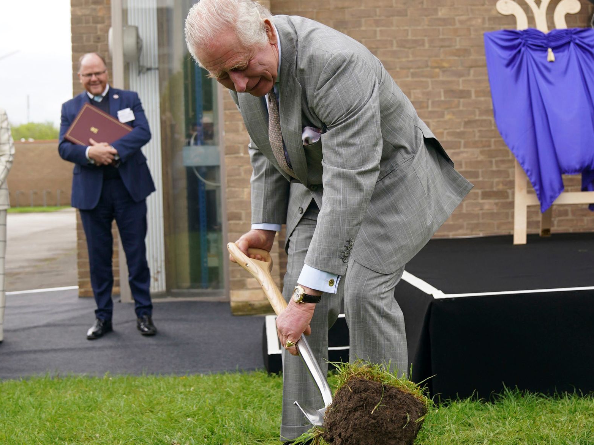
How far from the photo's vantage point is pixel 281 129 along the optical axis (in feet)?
6.33

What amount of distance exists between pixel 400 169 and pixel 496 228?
369cm

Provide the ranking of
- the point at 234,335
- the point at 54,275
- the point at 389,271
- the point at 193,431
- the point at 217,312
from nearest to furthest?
the point at 389,271, the point at 193,431, the point at 234,335, the point at 217,312, the point at 54,275

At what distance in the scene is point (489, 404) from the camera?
2.70 meters

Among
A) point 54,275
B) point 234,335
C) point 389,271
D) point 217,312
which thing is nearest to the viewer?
point 389,271

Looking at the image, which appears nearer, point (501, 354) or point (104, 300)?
point (501, 354)

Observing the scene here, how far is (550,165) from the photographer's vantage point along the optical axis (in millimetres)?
4497

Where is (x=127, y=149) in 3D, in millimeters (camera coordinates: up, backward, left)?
(449, -4357, 1039)

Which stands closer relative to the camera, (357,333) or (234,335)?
(357,333)

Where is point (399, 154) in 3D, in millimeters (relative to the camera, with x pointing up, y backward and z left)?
(189, -2011, -287)

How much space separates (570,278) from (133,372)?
6.95 feet

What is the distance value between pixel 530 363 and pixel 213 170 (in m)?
3.42

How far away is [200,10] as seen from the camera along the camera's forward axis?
1696mm

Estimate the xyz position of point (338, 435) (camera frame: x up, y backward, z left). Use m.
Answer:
(-0.52, -1.75, -0.10)

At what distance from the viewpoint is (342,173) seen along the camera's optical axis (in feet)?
5.77

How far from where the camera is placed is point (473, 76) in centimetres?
542

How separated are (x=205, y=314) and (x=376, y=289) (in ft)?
10.8

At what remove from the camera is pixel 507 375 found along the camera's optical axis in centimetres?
279

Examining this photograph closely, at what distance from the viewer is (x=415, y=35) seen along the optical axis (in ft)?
17.6

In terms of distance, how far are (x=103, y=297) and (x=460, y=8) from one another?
10.9ft

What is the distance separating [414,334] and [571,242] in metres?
2.00

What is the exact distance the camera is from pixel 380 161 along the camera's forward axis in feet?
6.51

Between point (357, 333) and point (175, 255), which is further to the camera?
point (175, 255)
